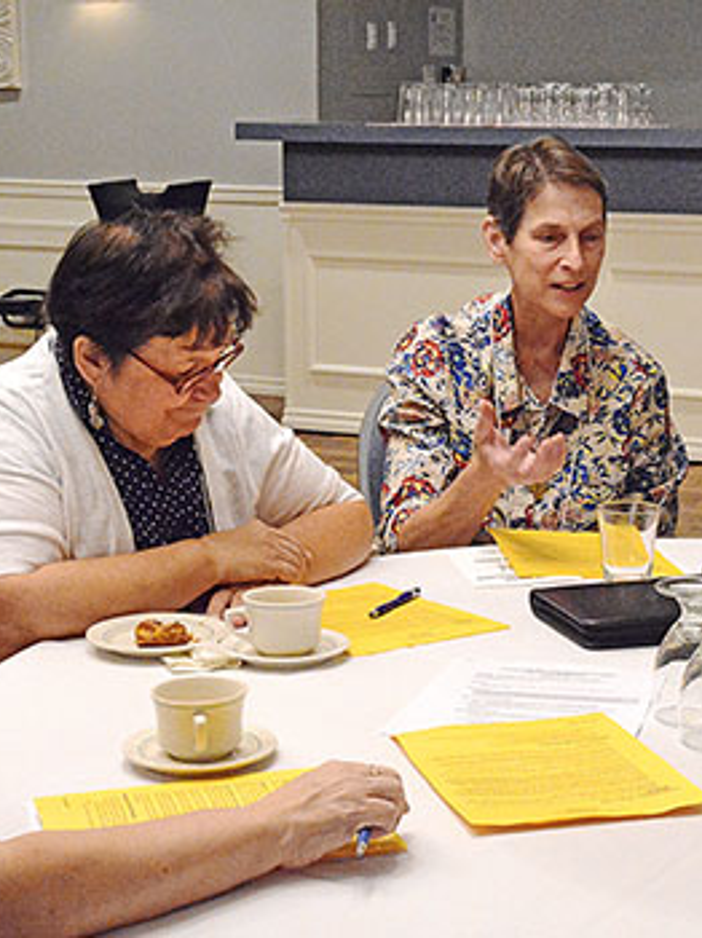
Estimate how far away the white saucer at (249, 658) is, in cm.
189.3
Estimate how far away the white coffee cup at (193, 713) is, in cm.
155.0
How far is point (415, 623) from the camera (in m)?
2.064
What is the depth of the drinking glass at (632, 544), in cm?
220.7
